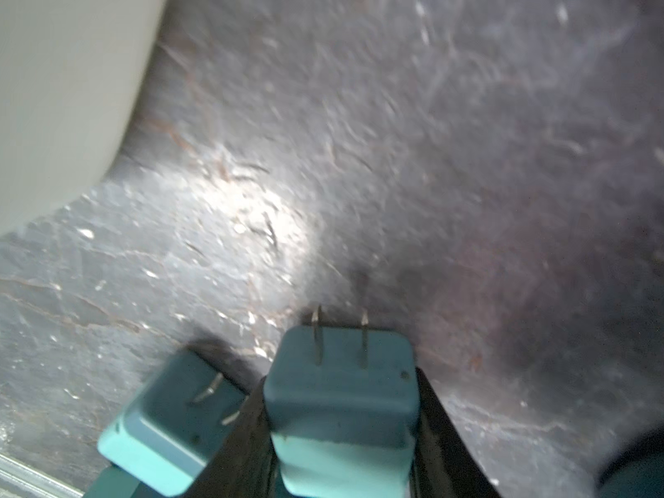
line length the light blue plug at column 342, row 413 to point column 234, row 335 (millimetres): 52
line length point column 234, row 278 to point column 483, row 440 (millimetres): 110
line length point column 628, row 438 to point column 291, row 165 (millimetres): 142
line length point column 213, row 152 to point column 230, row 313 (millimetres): 53
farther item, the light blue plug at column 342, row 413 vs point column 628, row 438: point column 628, row 438
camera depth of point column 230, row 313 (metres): 0.102
